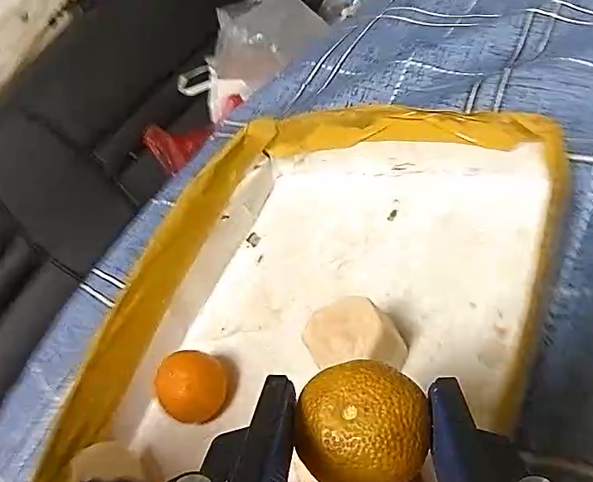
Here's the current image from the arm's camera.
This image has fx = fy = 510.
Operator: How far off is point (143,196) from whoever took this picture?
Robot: 942 mm
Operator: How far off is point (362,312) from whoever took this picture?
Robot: 187 mm
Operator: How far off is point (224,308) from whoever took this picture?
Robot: 276 mm
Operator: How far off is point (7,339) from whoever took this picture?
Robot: 874 mm
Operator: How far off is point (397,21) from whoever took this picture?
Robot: 393 mm
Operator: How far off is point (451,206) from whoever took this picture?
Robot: 238 mm
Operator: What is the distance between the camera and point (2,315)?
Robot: 882 mm
